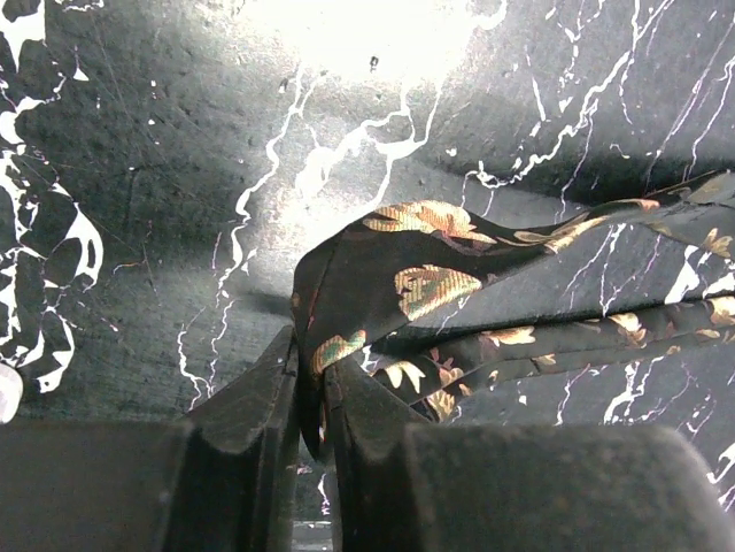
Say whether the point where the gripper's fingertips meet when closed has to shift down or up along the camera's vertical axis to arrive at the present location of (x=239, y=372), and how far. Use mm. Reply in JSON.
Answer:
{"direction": "down", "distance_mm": 23}

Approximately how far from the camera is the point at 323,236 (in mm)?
202

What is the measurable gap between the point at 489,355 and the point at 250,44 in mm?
181

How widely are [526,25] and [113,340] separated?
0.202 m

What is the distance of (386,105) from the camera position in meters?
0.188

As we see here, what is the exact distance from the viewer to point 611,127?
227 millimetres

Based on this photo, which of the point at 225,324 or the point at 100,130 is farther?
the point at 225,324

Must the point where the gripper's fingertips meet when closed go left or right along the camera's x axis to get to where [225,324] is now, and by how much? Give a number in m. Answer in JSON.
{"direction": "left", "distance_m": 0.042}

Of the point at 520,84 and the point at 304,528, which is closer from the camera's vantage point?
the point at 520,84

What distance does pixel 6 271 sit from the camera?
165 mm

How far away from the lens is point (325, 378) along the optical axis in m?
0.111

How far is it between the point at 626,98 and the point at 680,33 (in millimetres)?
31

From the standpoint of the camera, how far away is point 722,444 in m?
0.376

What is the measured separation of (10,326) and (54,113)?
0.082 meters

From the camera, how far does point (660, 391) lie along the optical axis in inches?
12.76

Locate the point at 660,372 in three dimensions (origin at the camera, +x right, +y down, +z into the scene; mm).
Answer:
(176, 58, 315)

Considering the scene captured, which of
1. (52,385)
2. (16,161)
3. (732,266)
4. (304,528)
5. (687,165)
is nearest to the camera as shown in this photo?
(16,161)

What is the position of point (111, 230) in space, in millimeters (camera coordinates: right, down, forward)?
(-93, -17, 172)

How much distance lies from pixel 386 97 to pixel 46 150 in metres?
0.120

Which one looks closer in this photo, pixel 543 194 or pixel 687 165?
pixel 543 194

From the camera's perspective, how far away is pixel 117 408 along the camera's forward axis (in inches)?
7.96

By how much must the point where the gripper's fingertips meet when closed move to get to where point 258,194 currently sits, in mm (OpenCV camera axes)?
(-24, -50, 37)

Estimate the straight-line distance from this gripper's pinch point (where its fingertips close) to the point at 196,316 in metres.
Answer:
0.072

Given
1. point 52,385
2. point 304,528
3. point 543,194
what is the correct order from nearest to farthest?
point 52,385 < point 543,194 < point 304,528

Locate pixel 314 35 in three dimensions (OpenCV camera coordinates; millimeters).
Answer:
(-18, -82, 169)

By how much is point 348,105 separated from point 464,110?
48mm

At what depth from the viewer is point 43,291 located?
0.172m
